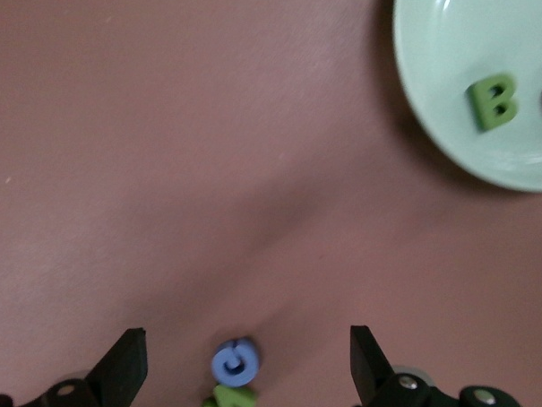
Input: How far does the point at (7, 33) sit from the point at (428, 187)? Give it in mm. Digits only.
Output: 281
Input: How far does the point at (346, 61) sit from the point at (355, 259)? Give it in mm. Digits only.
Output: 130
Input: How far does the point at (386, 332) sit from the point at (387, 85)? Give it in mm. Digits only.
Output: 171
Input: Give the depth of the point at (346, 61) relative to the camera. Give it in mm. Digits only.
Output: 218
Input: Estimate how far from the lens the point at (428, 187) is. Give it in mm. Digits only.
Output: 232
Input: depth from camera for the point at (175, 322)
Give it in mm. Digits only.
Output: 241
